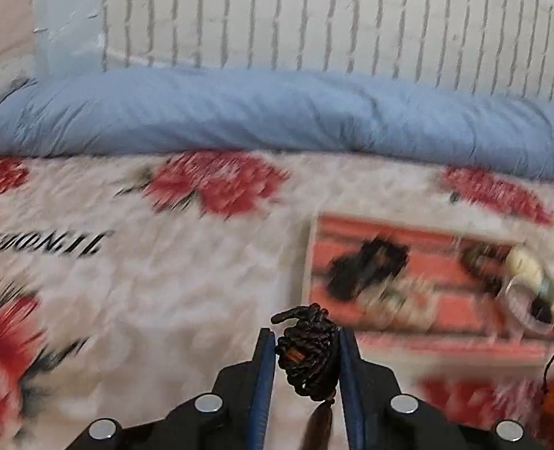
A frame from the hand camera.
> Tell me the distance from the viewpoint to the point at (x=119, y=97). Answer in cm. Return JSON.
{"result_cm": 68.5}
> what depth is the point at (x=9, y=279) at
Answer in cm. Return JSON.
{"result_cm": 33.9}
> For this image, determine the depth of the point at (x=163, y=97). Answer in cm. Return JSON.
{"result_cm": 69.7}
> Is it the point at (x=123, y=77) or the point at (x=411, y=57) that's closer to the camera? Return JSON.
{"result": "point at (x=123, y=77)"}
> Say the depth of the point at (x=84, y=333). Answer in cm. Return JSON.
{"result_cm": 29.0}
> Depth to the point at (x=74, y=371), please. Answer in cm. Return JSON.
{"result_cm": 25.1}
